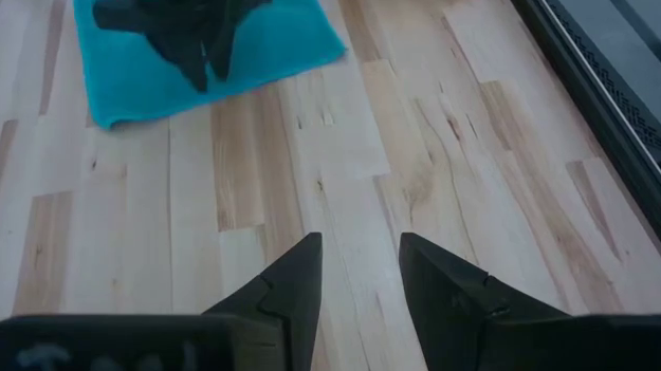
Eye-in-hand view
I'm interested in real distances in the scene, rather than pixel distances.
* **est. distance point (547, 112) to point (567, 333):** 412 mm.
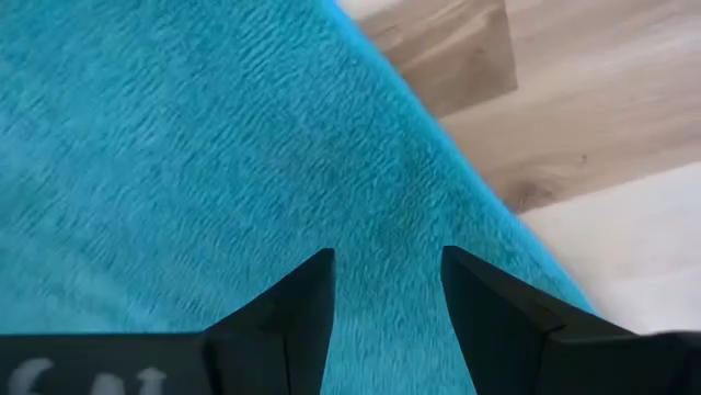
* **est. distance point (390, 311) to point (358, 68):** 93 mm.
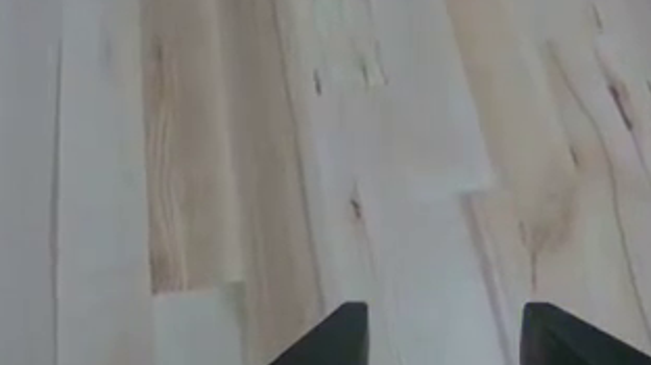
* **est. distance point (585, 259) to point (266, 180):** 164 mm.
